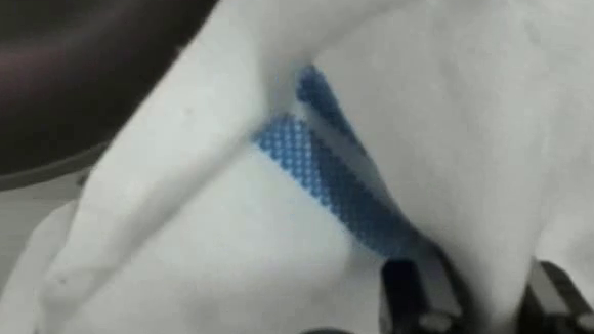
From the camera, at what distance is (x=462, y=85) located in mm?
144

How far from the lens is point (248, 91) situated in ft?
0.54

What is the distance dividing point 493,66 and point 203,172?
0.07 m

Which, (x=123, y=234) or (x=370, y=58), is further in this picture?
(x=123, y=234)

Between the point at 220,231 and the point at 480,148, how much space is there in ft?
0.20

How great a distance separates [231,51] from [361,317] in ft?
0.21

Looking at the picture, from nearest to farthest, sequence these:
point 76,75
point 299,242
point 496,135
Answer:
1. point 496,135
2. point 299,242
3. point 76,75

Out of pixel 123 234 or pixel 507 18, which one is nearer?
pixel 507 18

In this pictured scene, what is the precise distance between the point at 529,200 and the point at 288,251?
0.179 ft

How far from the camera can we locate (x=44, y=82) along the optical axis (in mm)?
332

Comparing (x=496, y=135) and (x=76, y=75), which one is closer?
(x=496, y=135)

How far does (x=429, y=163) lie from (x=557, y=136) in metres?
0.03

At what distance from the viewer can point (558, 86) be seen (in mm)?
148

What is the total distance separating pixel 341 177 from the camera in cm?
16.5

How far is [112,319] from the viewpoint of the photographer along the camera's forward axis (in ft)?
0.57

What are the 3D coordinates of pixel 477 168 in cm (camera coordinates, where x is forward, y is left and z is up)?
(14.4, -3.5, 0.0)

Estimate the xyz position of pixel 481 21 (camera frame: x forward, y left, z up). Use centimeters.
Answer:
(14.3, -3.5, 2.8)

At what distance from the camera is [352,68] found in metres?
0.15

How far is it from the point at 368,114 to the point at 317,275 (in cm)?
4.0

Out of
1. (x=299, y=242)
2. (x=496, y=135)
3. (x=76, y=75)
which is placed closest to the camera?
(x=496, y=135)

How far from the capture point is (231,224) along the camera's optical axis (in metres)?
0.17

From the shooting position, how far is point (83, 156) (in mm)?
312

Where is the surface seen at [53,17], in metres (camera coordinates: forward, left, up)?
(0.327, 0.103, 0.063)
